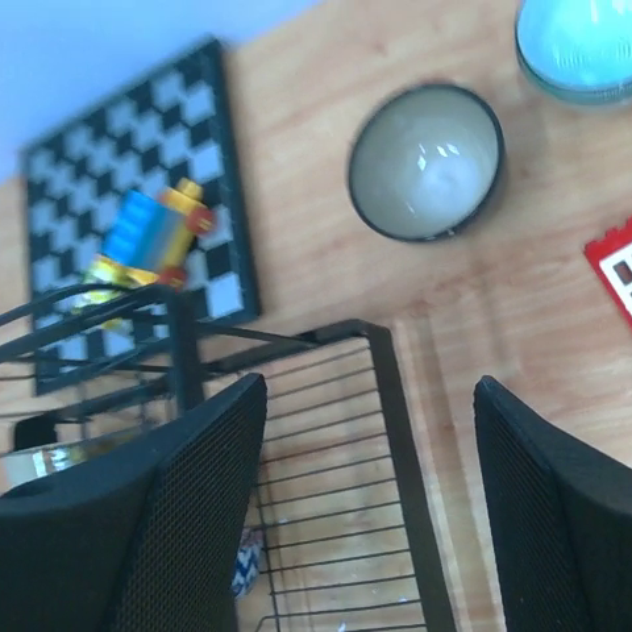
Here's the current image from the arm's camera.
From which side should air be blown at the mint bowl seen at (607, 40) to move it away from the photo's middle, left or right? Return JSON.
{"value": "left"}

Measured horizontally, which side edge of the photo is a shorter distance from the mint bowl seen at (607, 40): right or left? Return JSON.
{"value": "right"}

